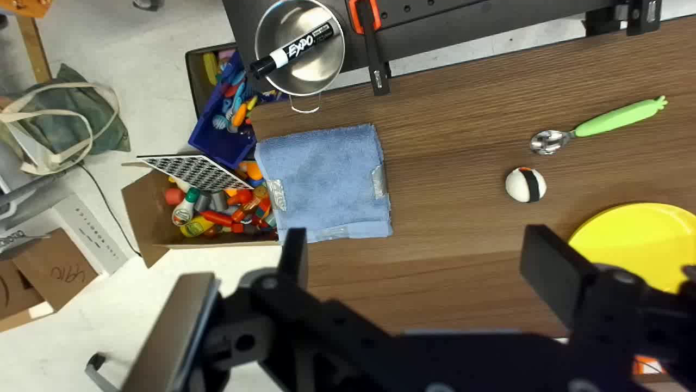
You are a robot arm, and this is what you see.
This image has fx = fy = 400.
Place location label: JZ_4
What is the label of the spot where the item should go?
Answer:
The item should go to the spot labeled JZ_4.
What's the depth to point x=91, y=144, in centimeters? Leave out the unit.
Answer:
144.8
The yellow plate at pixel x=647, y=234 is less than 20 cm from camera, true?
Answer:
Nope
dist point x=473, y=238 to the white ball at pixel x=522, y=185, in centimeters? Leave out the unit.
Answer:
10.8
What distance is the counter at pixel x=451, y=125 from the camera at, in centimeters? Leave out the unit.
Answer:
52.6
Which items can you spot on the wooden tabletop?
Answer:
Blue towel, green-handled spoon, sushi-like piece, yellow plate
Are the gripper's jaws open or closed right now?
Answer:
Open
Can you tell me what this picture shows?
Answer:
A black gripper hovers over a wooden table with a few household items on it, while boxes and bins of colorful objects sit beside it on the floor.
